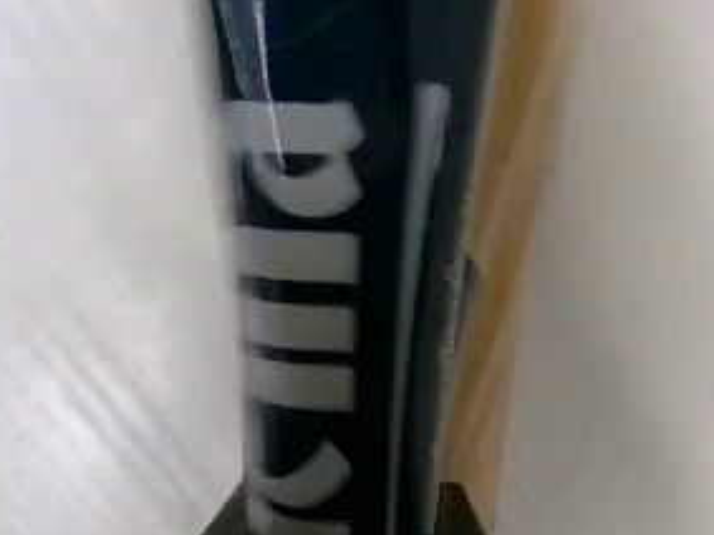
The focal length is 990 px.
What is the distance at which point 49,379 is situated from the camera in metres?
0.159

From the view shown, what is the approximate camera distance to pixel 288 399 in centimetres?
10.0

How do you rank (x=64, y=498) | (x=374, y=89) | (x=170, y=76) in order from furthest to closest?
(x=64, y=498) > (x=170, y=76) > (x=374, y=89)

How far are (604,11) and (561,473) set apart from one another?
7.7 centimetres

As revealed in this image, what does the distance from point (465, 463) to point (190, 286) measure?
54mm

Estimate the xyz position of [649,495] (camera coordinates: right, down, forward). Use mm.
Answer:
(52, 41, 172)

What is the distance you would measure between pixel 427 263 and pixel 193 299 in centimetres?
6.7

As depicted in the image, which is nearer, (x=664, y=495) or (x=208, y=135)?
(x=208, y=135)

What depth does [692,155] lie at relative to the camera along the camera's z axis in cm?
15.2

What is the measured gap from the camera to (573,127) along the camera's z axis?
0.491ft

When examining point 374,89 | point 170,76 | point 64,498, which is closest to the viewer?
point 374,89

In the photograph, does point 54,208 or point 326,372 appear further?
point 54,208

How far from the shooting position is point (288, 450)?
10.2 cm

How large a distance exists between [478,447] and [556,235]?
3.9cm

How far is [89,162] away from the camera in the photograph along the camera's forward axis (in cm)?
14.8

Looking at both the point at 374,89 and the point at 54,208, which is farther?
the point at 54,208

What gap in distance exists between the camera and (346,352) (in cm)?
9.8

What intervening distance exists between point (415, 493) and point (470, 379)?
0.186ft

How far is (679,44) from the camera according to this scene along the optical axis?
0.480 ft

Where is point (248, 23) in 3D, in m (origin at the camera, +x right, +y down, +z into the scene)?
(-0.009, -0.021, 0.090)

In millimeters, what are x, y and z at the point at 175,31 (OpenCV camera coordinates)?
(-25, -32, 143)

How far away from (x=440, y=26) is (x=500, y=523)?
0.107 meters

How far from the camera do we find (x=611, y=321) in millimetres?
160
